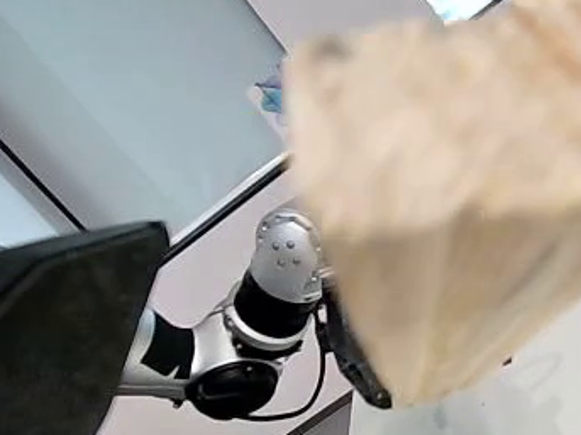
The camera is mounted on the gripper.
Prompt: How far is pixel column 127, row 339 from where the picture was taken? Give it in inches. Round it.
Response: 4 in

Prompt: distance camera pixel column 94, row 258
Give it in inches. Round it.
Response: 3 in

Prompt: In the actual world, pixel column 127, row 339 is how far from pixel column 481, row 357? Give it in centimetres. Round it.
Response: 9 cm

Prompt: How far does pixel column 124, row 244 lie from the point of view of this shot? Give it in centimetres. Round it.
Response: 9 cm

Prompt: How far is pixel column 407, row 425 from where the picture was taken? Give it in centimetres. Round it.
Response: 40 cm

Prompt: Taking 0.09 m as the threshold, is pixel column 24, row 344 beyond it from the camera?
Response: no

